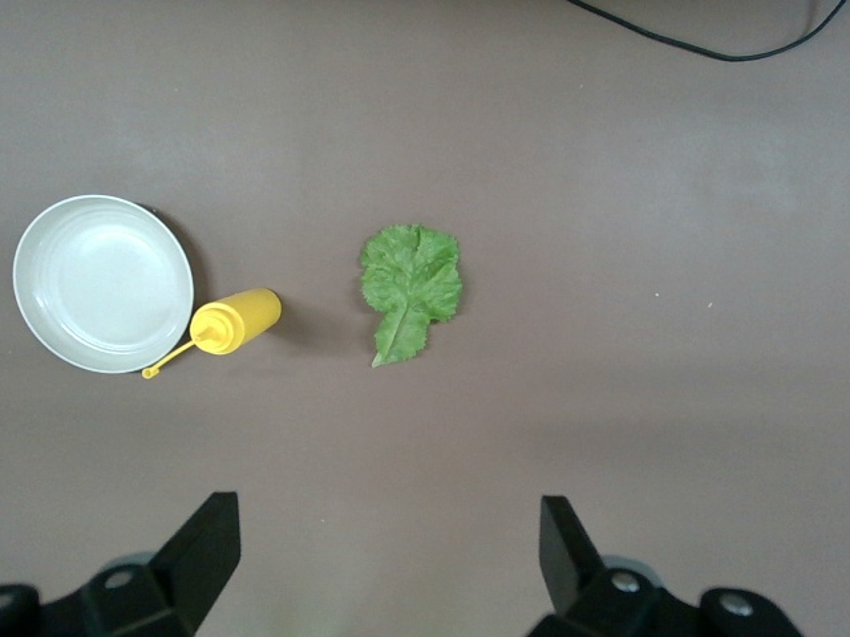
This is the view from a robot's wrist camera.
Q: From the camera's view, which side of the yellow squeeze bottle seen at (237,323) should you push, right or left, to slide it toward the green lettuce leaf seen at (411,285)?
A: left
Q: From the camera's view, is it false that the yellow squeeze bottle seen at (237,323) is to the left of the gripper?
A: no
